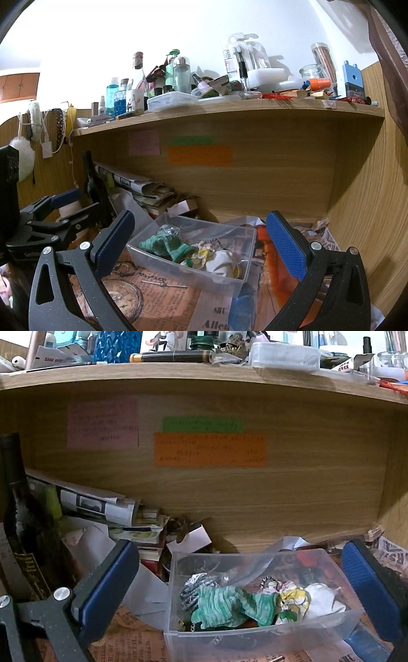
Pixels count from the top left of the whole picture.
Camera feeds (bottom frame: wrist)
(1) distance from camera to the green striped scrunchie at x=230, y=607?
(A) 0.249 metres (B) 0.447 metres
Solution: A
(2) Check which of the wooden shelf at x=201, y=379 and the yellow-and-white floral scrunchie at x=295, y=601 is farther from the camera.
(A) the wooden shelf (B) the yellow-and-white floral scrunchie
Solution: B
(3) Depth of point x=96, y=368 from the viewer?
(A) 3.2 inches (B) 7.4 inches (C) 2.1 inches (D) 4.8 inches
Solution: B
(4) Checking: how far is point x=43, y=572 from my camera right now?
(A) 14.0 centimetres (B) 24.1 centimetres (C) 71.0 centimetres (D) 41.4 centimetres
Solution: B
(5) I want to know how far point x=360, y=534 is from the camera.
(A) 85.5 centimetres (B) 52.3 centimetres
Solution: B
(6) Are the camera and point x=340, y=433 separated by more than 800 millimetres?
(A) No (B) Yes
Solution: A
